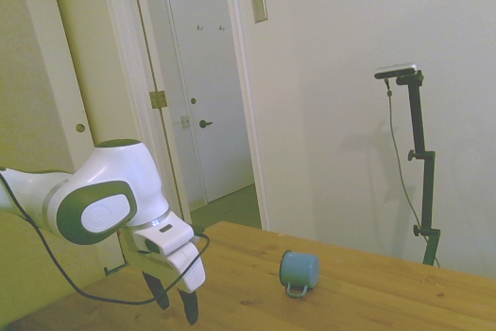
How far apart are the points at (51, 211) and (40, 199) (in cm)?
4.7
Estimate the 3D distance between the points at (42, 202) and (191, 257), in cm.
23.0
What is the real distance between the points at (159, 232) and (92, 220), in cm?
11.2
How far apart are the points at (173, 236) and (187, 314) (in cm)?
16.9
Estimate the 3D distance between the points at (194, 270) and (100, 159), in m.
0.225
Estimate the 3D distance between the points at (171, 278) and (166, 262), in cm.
3.0
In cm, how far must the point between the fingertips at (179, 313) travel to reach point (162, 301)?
4.3
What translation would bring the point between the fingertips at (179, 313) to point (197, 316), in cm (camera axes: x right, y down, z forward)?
4.2, -0.4, -2.7
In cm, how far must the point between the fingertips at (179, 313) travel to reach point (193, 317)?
5.2
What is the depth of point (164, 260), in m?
0.627
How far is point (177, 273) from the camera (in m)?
0.612
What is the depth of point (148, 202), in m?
0.595
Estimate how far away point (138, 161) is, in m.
0.573
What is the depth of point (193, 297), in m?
0.665
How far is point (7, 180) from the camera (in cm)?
53.3
